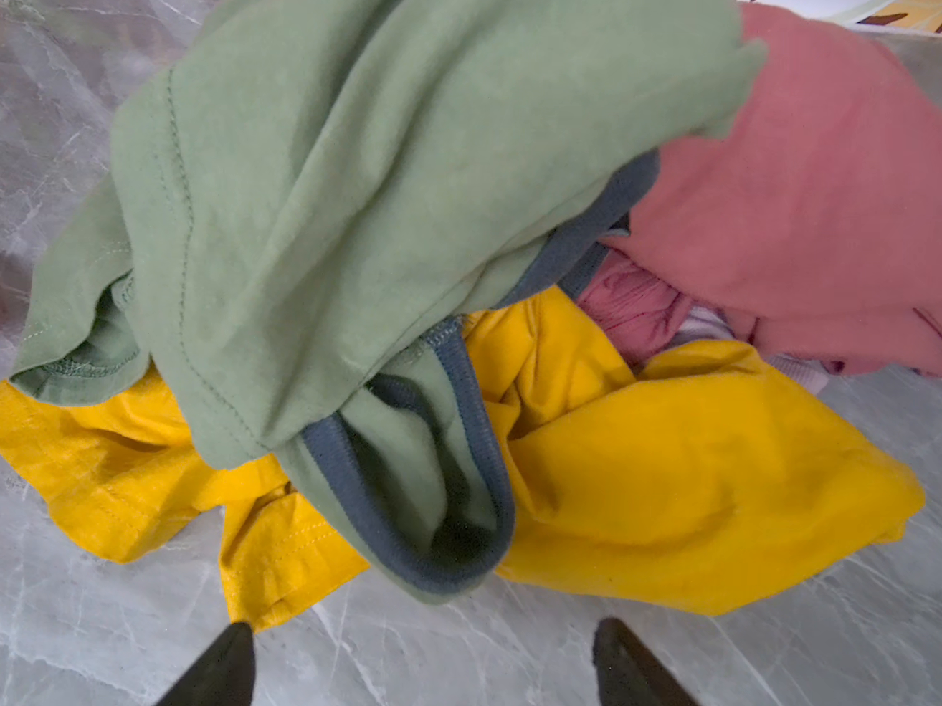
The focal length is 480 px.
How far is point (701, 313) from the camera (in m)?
0.238
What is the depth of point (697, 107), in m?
0.093
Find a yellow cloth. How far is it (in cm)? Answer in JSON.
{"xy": [696, 486], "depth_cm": 16.8}
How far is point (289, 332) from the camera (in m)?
0.133
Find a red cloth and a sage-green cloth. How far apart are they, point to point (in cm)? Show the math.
Red cloth: at (859, 229), depth ~ 20.9 cm
Sage-green cloth: at (409, 100), depth ~ 12.4 cm
Difference across the image ~ 19.3 cm
Depth difference = 20.9 - 12.4 = 8.5 cm
Total distance = sqrt(difference across the image**2 + depth difference**2) = sqrt(19.3**2 + 8.5**2) = 21.1 cm
